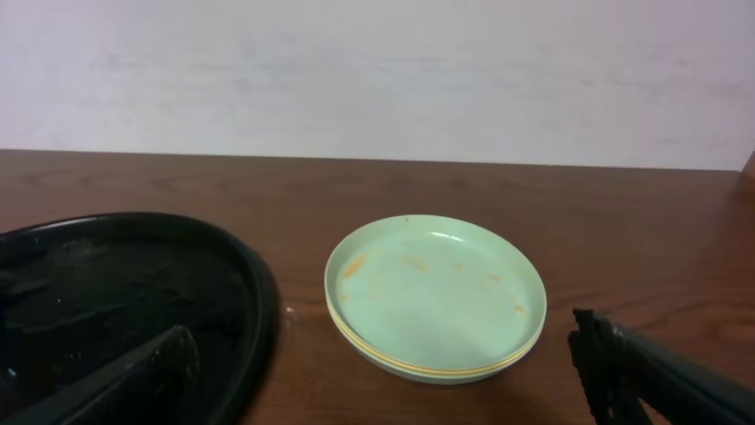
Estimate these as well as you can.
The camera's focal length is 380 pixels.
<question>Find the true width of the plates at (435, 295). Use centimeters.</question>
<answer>18.0 centimeters</answer>
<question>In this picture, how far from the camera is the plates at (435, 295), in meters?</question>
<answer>0.338 meters</answer>
